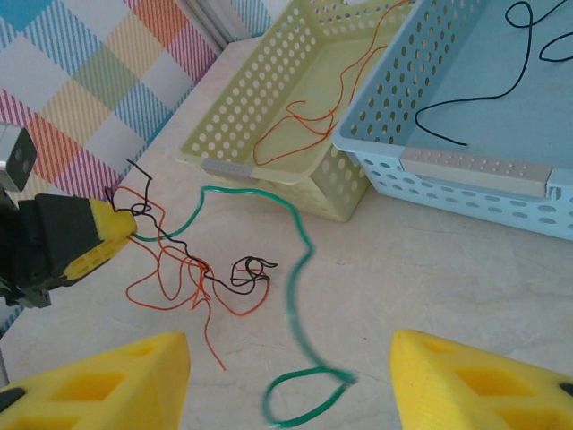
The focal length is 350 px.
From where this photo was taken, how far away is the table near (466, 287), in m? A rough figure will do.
About 0.24 meters.

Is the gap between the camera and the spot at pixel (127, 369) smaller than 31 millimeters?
No

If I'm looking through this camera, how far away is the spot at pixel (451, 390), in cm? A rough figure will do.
6 centimeters or so.

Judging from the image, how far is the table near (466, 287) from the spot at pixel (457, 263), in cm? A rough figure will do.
Approximately 2 centimeters.

